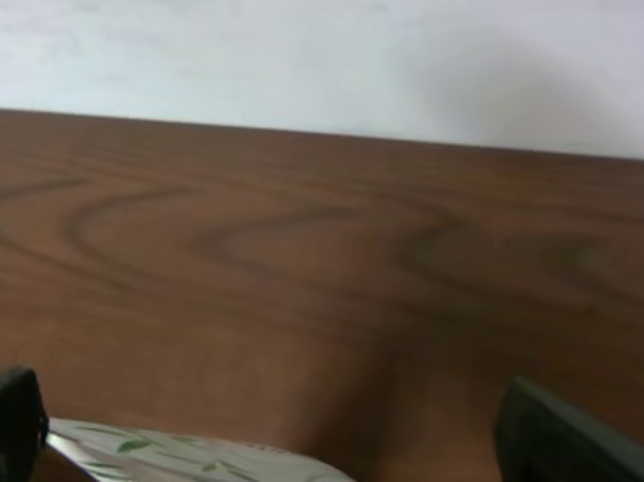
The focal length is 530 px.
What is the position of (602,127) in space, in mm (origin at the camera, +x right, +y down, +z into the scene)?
(175, -72, 350)

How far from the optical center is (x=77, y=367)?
317 millimetres

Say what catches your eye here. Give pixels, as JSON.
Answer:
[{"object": "white tube", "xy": [209, 477]}]

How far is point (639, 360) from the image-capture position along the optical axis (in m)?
0.305

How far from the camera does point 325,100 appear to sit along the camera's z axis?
367 mm

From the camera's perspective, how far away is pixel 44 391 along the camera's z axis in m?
0.310

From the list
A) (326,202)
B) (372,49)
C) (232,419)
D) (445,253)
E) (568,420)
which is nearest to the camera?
(568,420)

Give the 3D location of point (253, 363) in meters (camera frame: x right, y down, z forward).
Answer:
(-0.041, 0.073, 0.314)

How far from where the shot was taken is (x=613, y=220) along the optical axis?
348 mm

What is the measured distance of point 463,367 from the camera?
307mm

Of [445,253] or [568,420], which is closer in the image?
[568,420]

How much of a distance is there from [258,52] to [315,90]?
4.7cm

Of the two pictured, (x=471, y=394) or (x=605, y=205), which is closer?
(x=471, y=394)

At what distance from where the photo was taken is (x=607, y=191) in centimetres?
35.9

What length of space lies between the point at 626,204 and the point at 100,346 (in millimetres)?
344

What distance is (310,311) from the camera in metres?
0.329

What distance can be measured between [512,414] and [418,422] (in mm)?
211

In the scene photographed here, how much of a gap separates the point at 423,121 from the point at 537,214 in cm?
9.5
